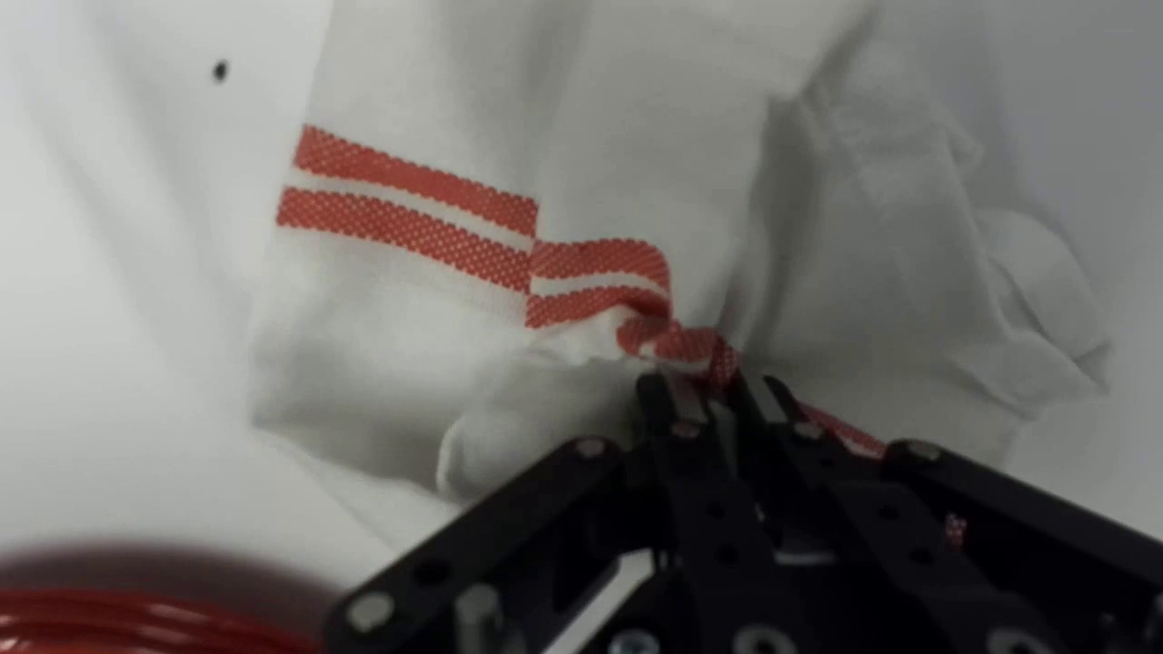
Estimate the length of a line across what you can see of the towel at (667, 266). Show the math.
True size ≈ 19.1 cm
Opposite edges: (266, 266), (1077, 266)
Size in pixels = 1077 - 266 = 811 px
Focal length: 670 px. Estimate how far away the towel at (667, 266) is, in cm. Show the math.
Distance from the camera = focal length × true size / size in pixels = 670 × 19.1 / 811 = 15.8 cm
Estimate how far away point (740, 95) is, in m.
0.142
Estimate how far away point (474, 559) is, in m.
0.092
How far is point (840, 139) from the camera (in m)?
0.145
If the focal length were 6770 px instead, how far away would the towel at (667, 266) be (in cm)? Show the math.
Distance from the camera = focal length × true size / size in pixels = 6770 × 19.1 / 811 = 159.4 cm
